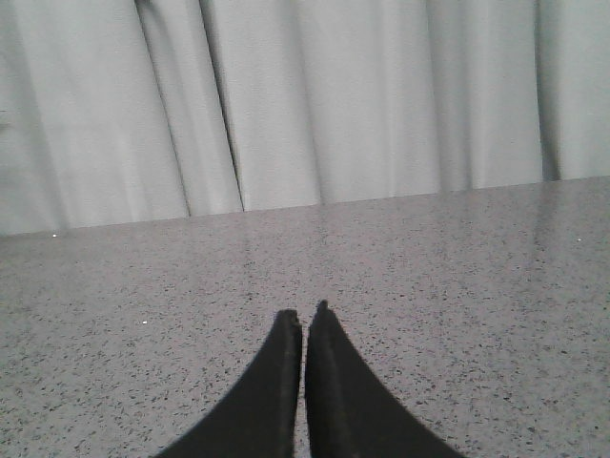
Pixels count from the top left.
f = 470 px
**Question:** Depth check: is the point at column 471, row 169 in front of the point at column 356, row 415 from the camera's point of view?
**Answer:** No

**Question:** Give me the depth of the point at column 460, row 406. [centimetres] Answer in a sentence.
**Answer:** The depth of the point at column 460, row 406 is 24.8 cm.

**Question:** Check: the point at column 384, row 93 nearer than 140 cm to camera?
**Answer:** Yes

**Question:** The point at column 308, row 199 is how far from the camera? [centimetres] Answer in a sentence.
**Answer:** The distance from the camera to the point at column 308, row 199 is 62.8 cm.

